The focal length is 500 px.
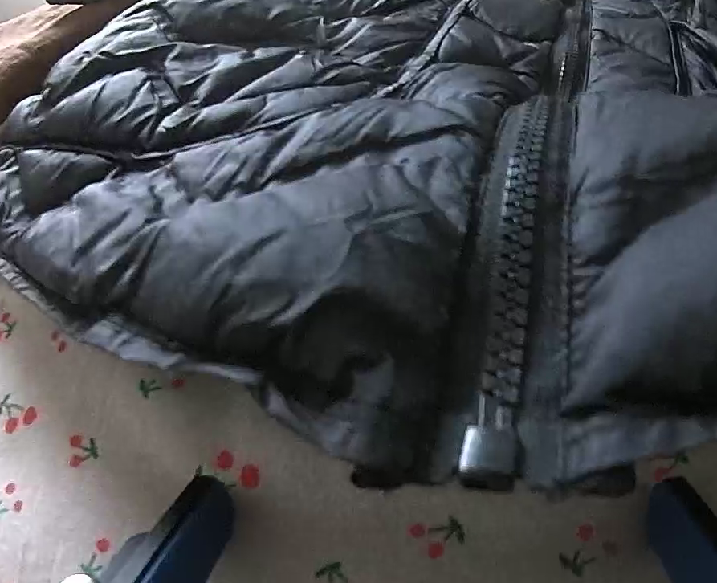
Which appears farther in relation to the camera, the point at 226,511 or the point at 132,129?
the point at 132,129

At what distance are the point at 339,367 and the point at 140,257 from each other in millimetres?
53

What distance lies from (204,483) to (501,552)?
0.066 metres

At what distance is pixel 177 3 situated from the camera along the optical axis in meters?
0.211

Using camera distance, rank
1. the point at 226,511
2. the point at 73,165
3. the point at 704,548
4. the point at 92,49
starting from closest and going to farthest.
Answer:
the point at 704,548 → the point at 226,511 → the point at 73,165 → the point at 92,49

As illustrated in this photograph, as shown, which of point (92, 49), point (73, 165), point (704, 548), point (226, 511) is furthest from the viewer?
point (92, 49)

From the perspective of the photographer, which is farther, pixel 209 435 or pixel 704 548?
pixel 209 435

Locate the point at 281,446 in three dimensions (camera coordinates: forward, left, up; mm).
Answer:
(113, 19, -36)

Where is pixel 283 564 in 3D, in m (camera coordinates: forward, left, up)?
(0.095, 0.019, -0.059)

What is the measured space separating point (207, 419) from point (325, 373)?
0.173ft

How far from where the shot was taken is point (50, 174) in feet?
0.491

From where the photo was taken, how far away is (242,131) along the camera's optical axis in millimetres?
141

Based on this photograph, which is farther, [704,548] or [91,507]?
[91,507]

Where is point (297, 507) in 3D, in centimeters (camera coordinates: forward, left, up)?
(10.3, 1.5, -4.8)

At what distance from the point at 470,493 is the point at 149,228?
93 millimetres

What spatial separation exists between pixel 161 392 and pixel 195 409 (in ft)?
0.043

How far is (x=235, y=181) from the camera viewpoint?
0.114 metres

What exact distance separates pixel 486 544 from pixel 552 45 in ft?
0.704

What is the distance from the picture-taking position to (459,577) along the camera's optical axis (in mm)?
88

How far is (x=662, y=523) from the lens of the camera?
0.262 feet

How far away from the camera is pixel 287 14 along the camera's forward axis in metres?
0.217

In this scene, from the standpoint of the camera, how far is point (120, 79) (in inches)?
6.55

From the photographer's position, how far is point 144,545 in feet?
0.255
